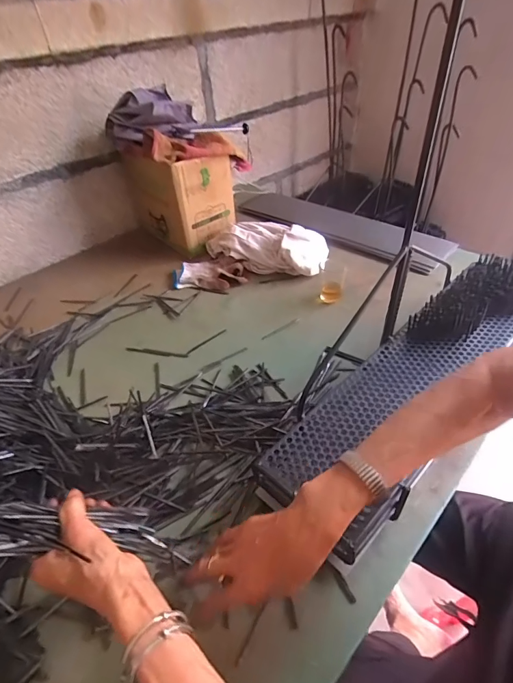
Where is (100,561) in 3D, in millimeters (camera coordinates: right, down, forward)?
(-138, 195, 339)

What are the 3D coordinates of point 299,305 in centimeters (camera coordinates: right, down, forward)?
(9.5, -8.0, 85.9)

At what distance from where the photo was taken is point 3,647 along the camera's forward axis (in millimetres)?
408

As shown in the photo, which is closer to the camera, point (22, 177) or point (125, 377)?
point (125, 377)

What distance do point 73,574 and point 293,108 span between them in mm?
1667

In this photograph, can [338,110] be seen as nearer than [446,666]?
No

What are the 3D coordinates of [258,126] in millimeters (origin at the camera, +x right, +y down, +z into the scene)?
(6, -730, 1305)

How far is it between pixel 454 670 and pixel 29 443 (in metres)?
0.62

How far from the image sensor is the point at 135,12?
0.85 meters

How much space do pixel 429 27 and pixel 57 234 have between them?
1178 mm

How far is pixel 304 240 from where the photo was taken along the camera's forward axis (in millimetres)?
900

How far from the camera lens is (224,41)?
1099 mm

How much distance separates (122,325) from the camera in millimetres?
804

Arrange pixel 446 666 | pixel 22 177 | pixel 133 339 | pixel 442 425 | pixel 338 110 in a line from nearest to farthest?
pixel 442 425, pixel 446 666, pixel 133 339, pixel 22 177, pixel 338 110

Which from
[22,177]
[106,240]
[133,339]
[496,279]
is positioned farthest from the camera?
[106,240]

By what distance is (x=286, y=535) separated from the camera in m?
0.35

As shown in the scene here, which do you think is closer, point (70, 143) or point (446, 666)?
point (446, 666)

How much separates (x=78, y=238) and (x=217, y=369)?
63.6 centimetres

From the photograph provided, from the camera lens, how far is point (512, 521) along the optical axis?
525 millimetres

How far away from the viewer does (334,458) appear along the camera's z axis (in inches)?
18.04

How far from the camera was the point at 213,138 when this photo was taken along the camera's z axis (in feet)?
3.01

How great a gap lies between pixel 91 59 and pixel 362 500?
1095 mm

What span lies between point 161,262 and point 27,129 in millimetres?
410
